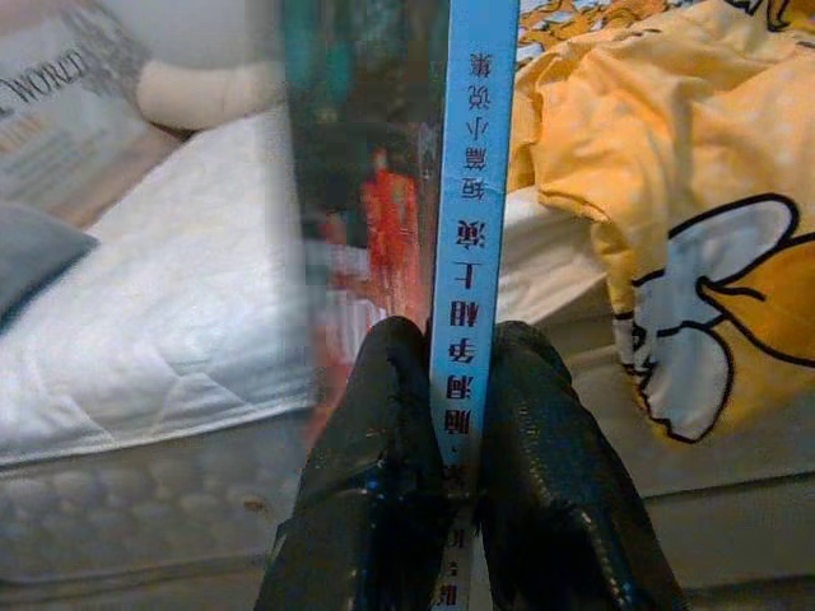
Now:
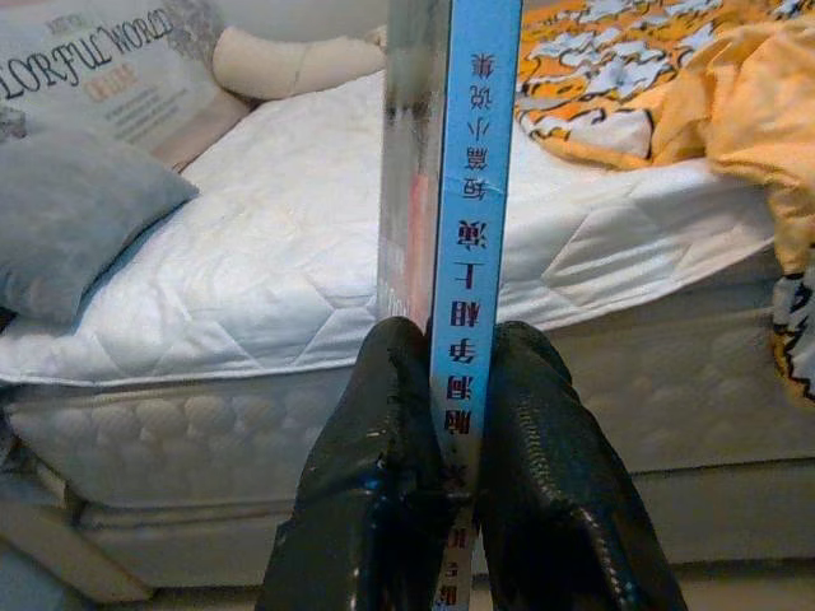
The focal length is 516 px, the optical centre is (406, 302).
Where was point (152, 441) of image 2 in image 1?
[29, 519]
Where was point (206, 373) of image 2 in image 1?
[64, 450]
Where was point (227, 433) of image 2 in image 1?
[101, 507]
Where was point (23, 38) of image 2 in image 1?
out of view
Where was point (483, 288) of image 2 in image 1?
moved
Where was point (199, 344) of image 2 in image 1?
[51, 421]
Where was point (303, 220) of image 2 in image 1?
[176, 273]
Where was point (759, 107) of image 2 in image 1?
[577, 129]
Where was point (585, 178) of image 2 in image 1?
hidden
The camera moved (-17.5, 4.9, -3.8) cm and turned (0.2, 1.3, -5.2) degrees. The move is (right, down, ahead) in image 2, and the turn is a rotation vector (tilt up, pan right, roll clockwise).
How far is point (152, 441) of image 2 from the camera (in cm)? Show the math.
Same point in image 1: (29, 519)
Lens distortion: small
With the camera's turn undone = (29, 519) rotated by (-0.2, -1.3, 5.2) degrees = (-8, 489)
Shift in x = -8 - 152 = -160 px
Pixels from centre = -8 - 406 = -414 px
Depth = (focal length × move right - pixels from centre × move ahead) / shift = (516 × (-17.5) - (-414) × (-3.8)) / (-160) = (-9030 - 1573.2) / (-160) = -10603.2 / (-160) = 66.3 cm
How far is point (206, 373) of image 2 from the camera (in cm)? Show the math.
Same point in image 1: (64, 450)
Lens distortion: small
With the camera's turn undone = (64, 450) rotated by (-0.2, -1.3, 5.2) degrees = (34, 422)
Shift in x = 34 - 206 = -172 px
Pixels from centre = 34 - 406 = -372 px
Depth = (focal length × move right - pixels from centre × move ahead) / shift = (516 × (-17.5) - (-372) × (-3.8)) / (-172) = (-9030 - 1413.6) / (-172) = -10443.6 / (-172) = 60.7 cm
